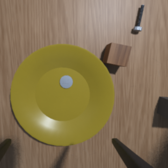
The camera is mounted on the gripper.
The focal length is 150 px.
Give me the depth of the bolt at [139, 19]. In cm, please. Round it. Format: JSON
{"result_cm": 24}

Compute the norm of the vector from the coin at [66, 82] to the block at [116, 54]. In cm, please. Round it. Format: JSON
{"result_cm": 9}

Give me the range from the camera to the coin at [66, 82]. In cm, please. Round it. Format: JSON
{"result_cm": 25}

Please tell me the depth of the plate at [58, 103] as seen from the camera. In cm, please. Round it. Format: JSON
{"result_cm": 25}

Looking at this photo, is the surface at [140, 127] or the block at [116, 54] farther from where the picture was taken? Format: JSON
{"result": "surface at [140, 127]"}

Give the depth of the surface at [56, 32] relative to the camera. In cm, please. Round it. Format: JSON
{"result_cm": 24}

